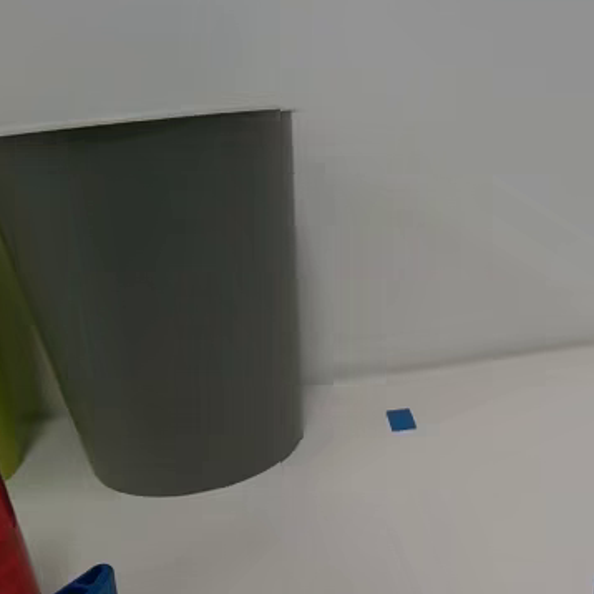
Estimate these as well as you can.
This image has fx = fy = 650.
To hold on to the gray bin at pixel [165, 296] for as long as possible while panning, which way should the camera go, left or right?

left

Compared with the spot now at the image centre, does the gray bin at pixel [165, 296] slip out of the picture earlier or later when the camera turns right?

earlier

